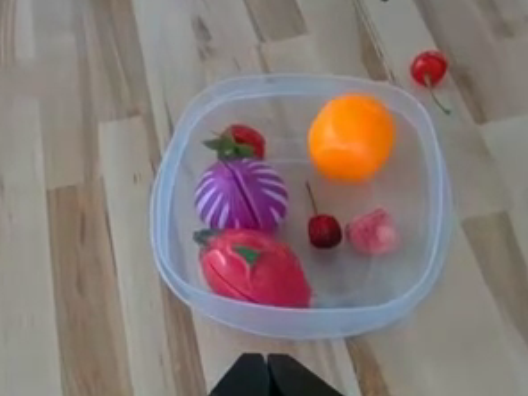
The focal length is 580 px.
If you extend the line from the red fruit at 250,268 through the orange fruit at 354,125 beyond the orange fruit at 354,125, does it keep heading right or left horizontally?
Right

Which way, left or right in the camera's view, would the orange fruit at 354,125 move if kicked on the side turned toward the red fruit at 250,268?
Right

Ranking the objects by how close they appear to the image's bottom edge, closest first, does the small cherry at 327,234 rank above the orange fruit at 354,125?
Yes

